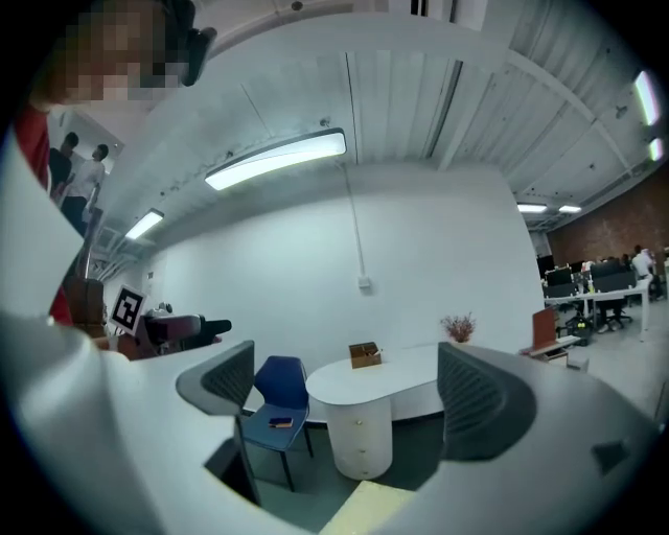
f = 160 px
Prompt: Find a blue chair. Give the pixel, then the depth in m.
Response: [274, 393], 0.91 m

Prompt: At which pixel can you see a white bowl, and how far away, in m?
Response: I can't find the white bowl in this picture.

